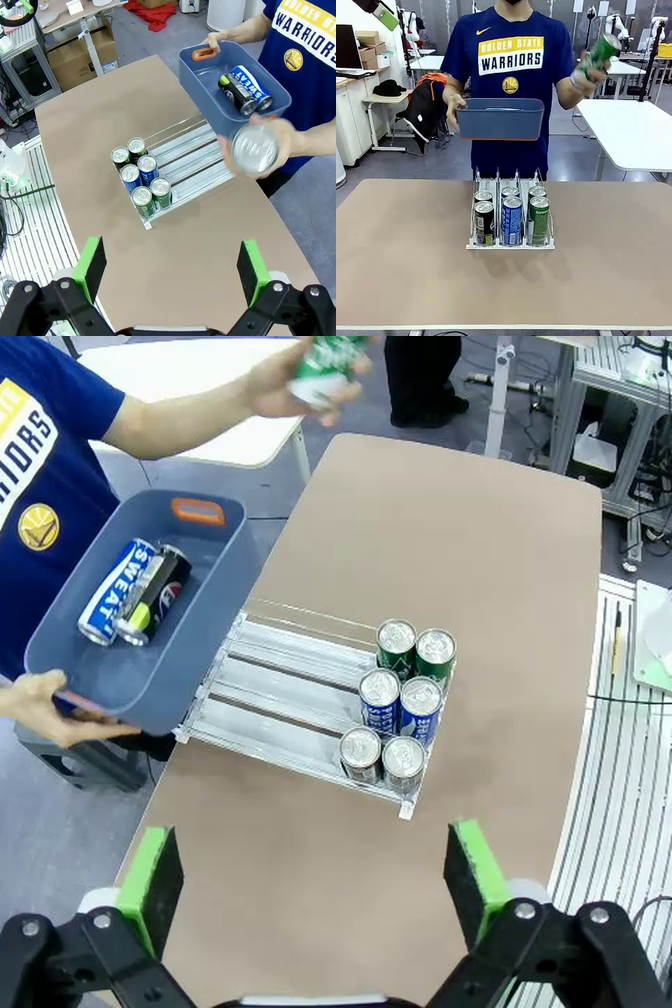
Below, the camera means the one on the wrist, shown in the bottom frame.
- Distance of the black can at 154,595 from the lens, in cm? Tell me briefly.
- The distance from the camera to the black can at 154,595 is 61.6 centimetres.
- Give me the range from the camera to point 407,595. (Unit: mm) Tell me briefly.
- From where the picture was taken, point 407,595 is about 842 millimetres away.
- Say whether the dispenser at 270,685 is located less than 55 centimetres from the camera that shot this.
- no
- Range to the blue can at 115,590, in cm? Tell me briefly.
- The distance between the lens and the blue can at 115,590 is 61.7 centimetres.
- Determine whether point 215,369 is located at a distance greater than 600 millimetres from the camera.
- yes
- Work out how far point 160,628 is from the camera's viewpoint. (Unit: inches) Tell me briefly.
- The depth of point 160,628 is 25.5 inches.
